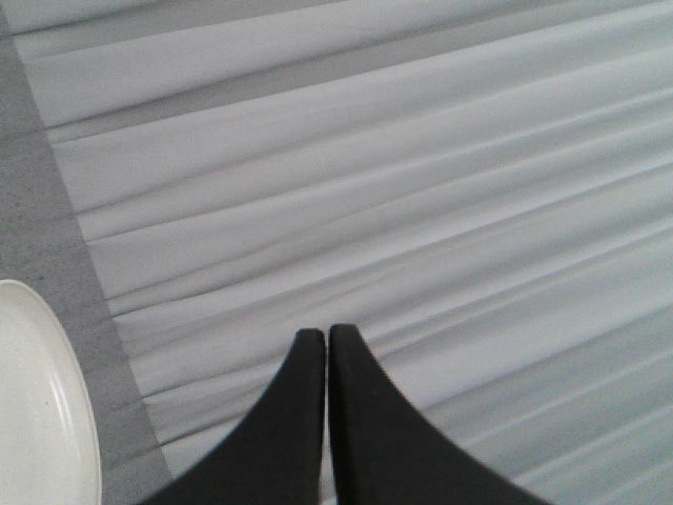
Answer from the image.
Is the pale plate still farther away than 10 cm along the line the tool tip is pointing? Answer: yes
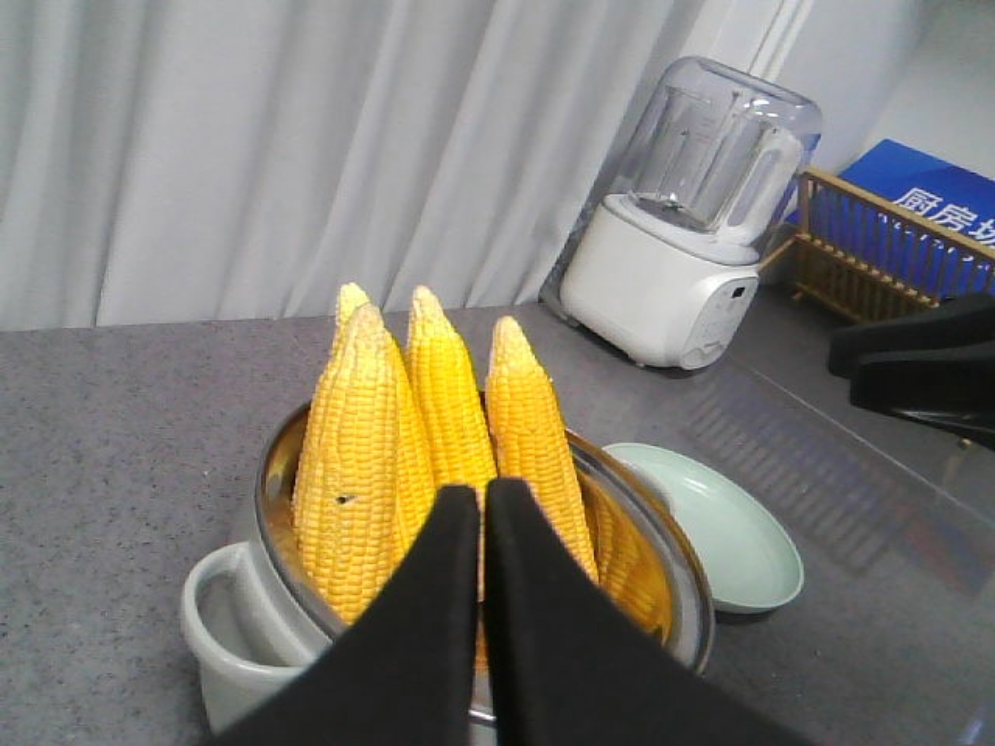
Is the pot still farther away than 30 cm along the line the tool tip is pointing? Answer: no
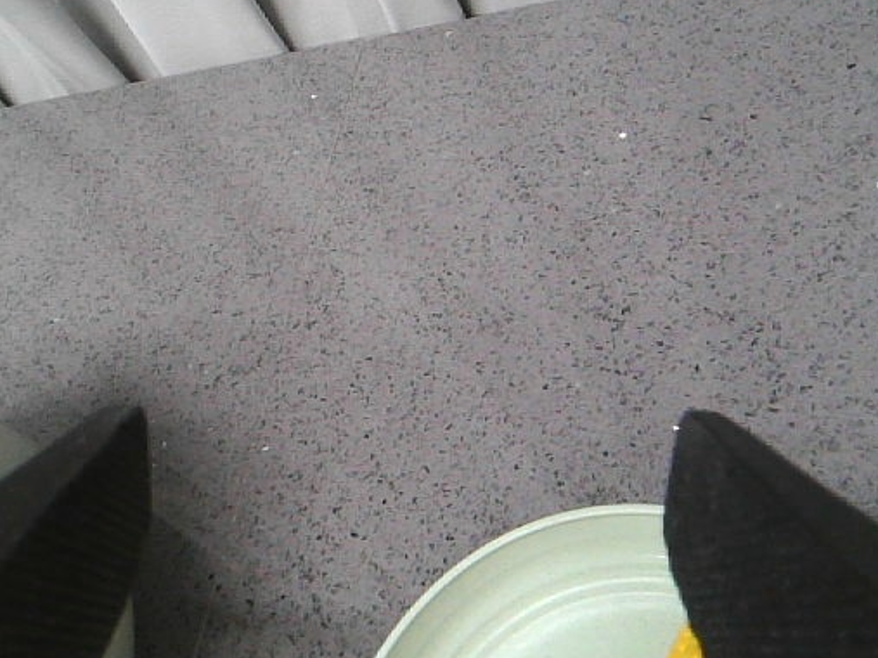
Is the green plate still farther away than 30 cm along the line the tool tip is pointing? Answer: no
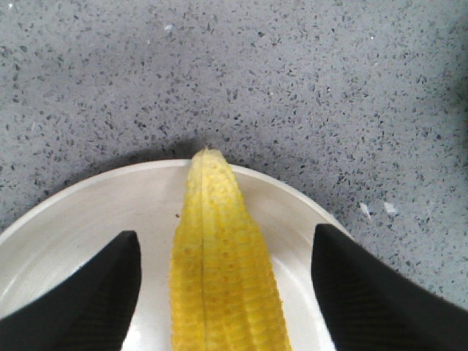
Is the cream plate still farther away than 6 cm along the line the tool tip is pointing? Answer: no
